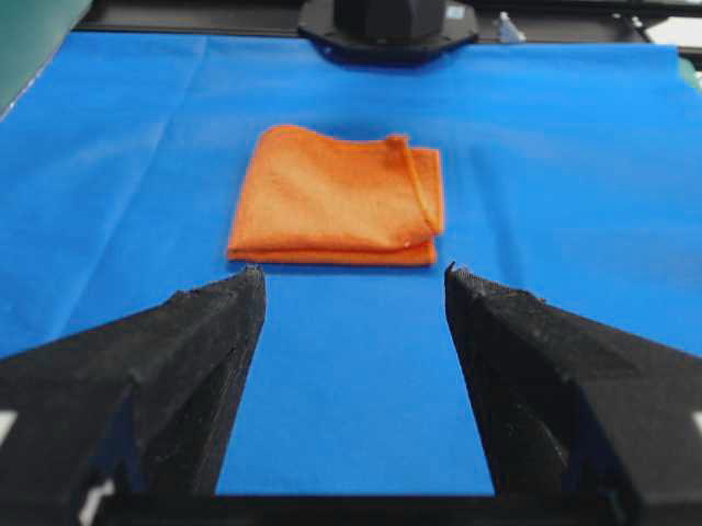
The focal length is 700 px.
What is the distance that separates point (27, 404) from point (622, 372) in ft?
0.258

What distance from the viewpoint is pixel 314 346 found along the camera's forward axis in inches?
16.71

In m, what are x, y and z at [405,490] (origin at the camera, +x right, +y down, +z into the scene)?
(0.033, 0.116, 0.347)

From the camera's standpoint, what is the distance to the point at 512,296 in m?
0.133

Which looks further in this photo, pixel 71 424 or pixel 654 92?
pixel 654 92

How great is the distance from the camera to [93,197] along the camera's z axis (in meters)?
0.550

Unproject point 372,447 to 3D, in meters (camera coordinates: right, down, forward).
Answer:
(0.018, 0.100, 0.367)

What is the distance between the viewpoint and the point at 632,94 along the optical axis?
708 mm

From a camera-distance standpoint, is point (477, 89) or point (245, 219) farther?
point (477, 89)

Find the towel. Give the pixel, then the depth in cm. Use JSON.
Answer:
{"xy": [339, 197], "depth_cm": 51.9}

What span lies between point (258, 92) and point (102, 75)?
173mm

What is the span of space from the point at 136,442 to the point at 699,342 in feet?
1.369

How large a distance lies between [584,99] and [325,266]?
37.2 cm

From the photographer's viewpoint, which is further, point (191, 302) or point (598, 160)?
point (598, 160)

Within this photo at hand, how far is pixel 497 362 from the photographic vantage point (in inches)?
4.83

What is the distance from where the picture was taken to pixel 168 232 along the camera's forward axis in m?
0.514

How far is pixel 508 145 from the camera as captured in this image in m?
0.623

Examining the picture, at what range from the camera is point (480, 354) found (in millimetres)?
138
